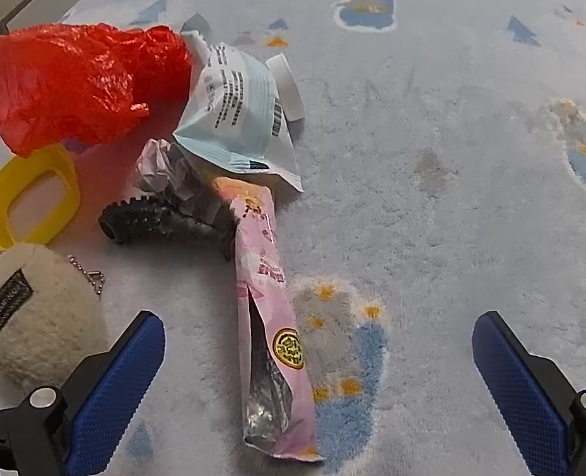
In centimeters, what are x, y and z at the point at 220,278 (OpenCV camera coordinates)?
(-3.3, 1.9, 17.5)

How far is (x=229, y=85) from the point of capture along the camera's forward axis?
162 millimetres

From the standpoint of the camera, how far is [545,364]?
0.248 feet

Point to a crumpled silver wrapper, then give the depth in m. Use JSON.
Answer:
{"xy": [169, 173], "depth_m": 0.166}

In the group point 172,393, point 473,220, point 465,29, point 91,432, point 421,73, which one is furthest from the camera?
point 465,29

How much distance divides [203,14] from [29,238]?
237 millimetres

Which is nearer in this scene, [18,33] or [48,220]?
[18,33]

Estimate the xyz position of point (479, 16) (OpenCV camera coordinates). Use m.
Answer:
(0.169, -0.203, 0.283)

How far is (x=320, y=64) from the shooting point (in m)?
0.247

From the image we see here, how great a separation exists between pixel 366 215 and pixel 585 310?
125mm

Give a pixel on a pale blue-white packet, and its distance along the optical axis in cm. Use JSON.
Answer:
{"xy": [240, 116], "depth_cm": 16.5}

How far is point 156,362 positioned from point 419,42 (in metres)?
0.277

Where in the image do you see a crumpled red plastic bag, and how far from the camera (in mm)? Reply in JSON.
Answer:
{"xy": [76, 84], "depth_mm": 141}

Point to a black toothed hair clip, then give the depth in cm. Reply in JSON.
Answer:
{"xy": [164, 222], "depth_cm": 16.8}

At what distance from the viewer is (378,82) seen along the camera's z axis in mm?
236

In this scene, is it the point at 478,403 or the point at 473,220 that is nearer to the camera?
the point at 478,403

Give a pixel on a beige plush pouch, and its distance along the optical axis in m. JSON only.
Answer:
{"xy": [38, 325], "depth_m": 0.124}

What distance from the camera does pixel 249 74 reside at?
173 millimetres

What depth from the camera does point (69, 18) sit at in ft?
1.068

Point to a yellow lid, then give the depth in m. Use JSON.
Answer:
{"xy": [28, 195], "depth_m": 0.205}

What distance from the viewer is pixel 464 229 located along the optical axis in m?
0.179

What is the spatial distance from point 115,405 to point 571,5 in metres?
0.549

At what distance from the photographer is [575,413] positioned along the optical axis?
0.059 m
